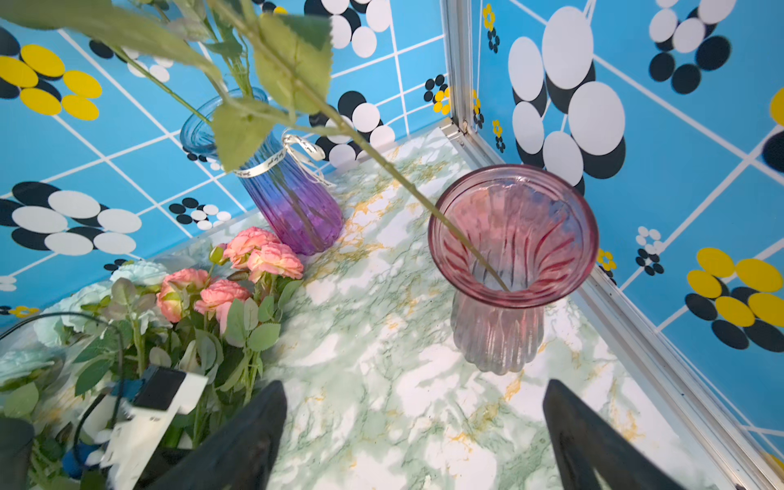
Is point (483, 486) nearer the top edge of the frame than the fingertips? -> No.
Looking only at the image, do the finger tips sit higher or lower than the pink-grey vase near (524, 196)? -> The finger tips are lower in the image.
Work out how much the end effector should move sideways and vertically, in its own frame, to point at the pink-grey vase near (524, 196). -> The in-plane displacement from the gripper axis to the pink-grey vase near (524, 196) amounts to 0.079 metres to the right and 0.028 metres up.
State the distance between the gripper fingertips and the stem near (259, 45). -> Approximately 0.128 metres.
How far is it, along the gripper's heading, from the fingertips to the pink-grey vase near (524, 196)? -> 0.120 metres forward.
